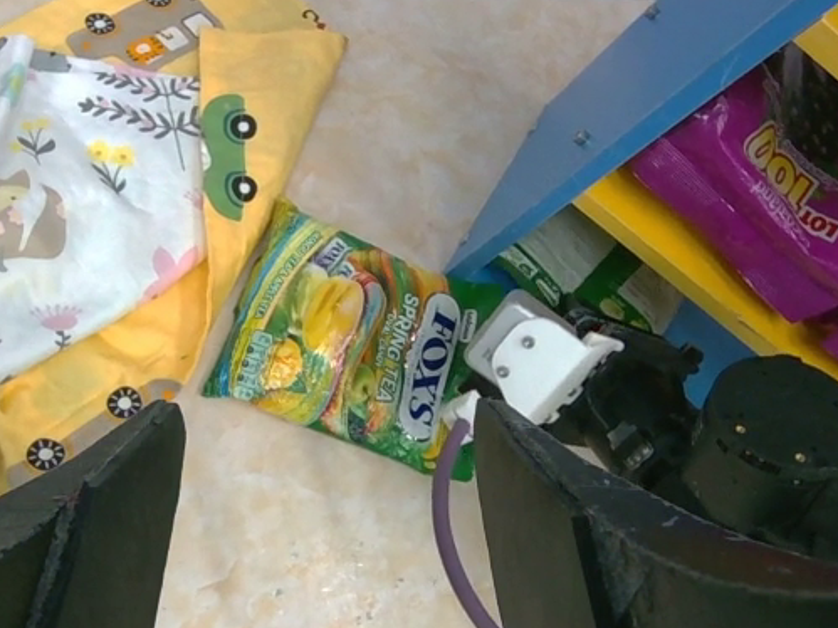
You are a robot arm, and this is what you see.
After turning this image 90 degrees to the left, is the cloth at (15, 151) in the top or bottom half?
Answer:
bottom
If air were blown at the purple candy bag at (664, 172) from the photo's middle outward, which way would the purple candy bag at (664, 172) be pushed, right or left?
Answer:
right
